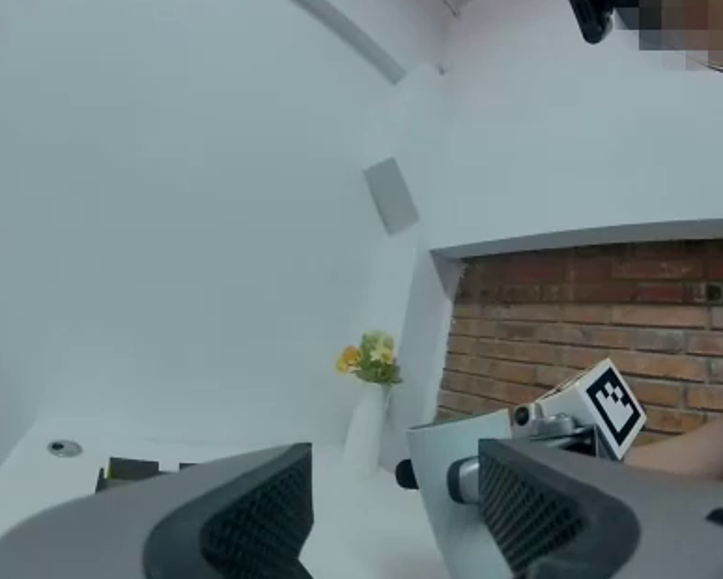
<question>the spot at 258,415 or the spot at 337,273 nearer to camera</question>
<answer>The spot at 258,415.</answer>
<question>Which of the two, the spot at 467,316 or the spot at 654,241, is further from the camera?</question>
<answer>The spot at 467,316.</answer>
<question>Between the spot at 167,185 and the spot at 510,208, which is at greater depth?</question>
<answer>The spot at 510,208.</answer>
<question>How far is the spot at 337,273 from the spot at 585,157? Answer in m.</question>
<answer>0.73 m.</answer>
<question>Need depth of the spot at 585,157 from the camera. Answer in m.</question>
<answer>0.54 m.</answer>
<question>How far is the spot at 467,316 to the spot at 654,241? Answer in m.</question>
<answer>0.56 m.</answer>
